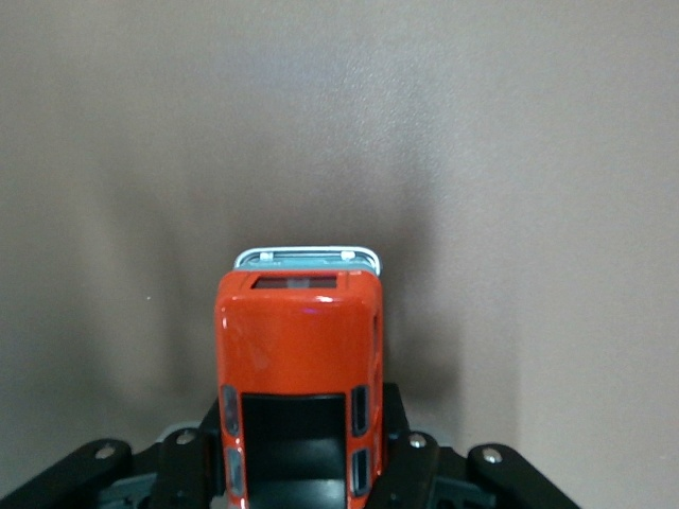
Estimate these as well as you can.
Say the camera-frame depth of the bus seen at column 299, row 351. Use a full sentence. The bus seen at column 299, row 351 lies at roughly 0.101 m from the camera.
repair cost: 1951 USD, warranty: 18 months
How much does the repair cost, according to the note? The repair cost is 1951 USD.
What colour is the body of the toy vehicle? The toy vehicle's body is bright orange-red.
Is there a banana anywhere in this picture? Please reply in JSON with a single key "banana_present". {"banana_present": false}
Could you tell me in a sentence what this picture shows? A toy vehicle sits between the black jaws of a gripper, in front of a plain greyish surface with soft shadows.
